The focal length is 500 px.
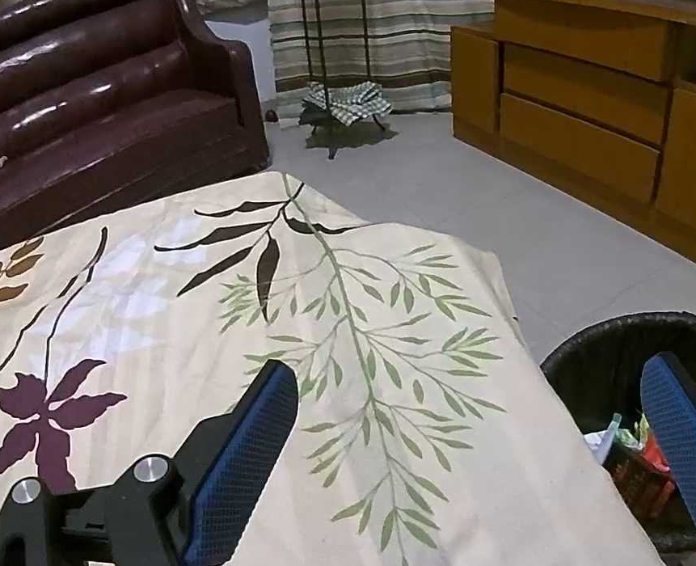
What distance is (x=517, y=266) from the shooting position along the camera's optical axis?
129.2cm

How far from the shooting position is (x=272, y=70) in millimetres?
2369

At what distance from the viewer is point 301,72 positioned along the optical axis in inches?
87.89

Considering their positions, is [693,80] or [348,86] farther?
[348,86]

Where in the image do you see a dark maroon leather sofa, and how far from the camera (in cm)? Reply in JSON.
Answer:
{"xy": [49, 112], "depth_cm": 169.7}

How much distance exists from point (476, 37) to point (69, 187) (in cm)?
153.6

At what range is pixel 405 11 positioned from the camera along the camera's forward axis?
2.00 meters

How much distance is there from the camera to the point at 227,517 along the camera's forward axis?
82 mm

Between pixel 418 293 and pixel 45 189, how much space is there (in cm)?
156.4

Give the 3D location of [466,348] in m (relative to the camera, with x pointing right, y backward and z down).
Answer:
(0.070, -0.288, 0.039)

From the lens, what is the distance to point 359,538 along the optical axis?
210mm

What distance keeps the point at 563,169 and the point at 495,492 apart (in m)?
1.51

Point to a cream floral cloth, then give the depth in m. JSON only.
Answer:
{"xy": [203, 387], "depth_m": 0.301}

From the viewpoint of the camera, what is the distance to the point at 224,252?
446mm

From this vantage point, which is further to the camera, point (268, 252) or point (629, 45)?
point (629, 45)

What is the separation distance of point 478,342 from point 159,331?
227 millimetres

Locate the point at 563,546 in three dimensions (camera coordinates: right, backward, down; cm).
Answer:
(8.8, -18.4, 12.1)

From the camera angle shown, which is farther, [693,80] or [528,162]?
[528,162]

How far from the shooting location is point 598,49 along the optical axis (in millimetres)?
1112
